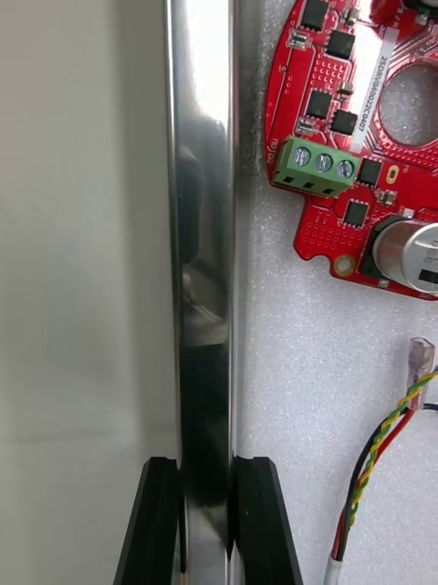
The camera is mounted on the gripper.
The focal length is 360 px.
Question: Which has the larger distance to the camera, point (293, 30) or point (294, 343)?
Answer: point (294, 343)

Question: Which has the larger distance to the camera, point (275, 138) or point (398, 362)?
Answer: point (398, 362)

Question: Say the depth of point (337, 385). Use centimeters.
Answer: 12.3

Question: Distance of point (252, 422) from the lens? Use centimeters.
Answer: 12.2

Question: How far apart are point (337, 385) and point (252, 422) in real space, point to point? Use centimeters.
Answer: 3.2

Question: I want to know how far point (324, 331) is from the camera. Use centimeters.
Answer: 11.7

